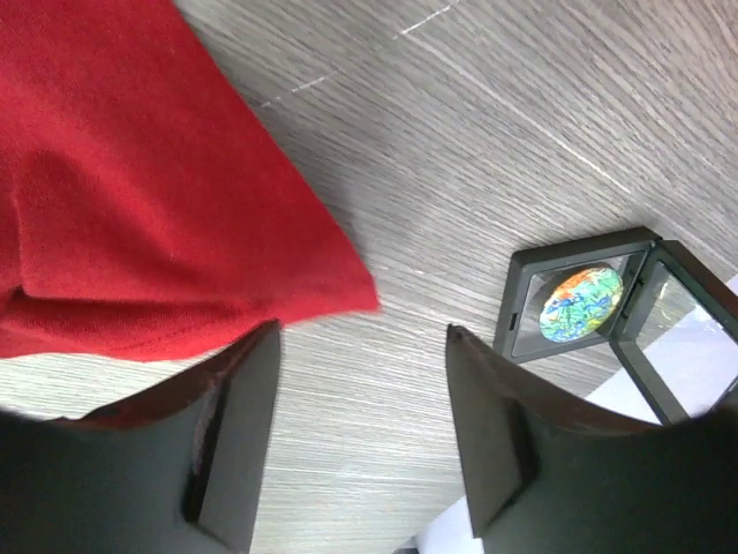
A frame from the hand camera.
The spot at pixel x=614, y=136 lies at roughly 169 mm from the camera.
From the viewpoint of this photo, the spot at pixel x=181, y=27 is 112 mm away.
From where the picture was taken, the spot at pixel x=159, y=454 is about 61 mm away.
Seen from the camera, the spot at pixel x=631, y=206 lies at a depth of 195 mm.
